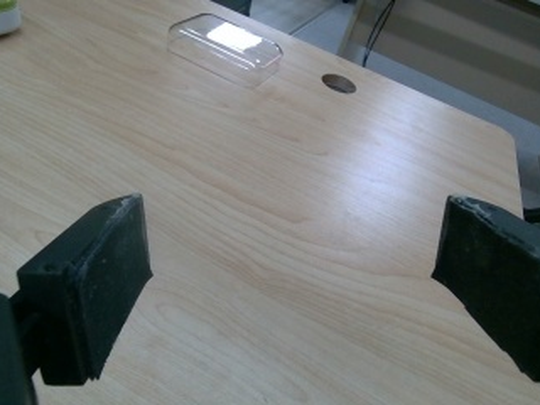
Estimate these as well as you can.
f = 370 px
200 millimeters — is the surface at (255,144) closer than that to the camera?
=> no
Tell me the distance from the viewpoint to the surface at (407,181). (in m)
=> about 0.362 meters
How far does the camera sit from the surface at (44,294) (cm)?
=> about 6.2 centimeters
